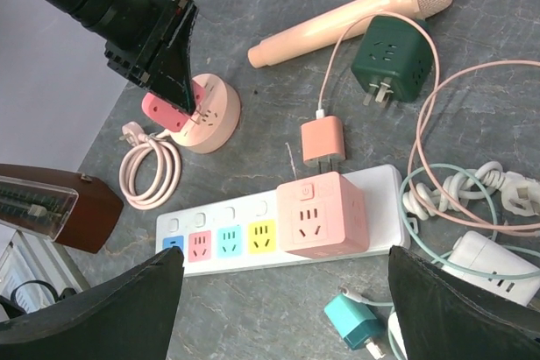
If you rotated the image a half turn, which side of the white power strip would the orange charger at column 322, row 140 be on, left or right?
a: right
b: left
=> b
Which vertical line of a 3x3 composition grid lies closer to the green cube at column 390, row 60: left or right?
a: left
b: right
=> b
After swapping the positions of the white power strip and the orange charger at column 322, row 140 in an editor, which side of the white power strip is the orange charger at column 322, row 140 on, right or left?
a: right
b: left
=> b
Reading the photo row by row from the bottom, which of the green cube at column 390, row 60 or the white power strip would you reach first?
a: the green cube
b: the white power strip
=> b
